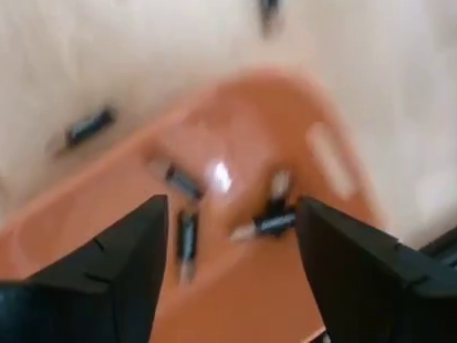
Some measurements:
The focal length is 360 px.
Please check if the fingers are aligned to the orange tray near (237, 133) within 0.4 inches.
Answer: nope
3.3 inches forward along the gripper axis — would that still leave it short of the orange tray?
Answer: yep
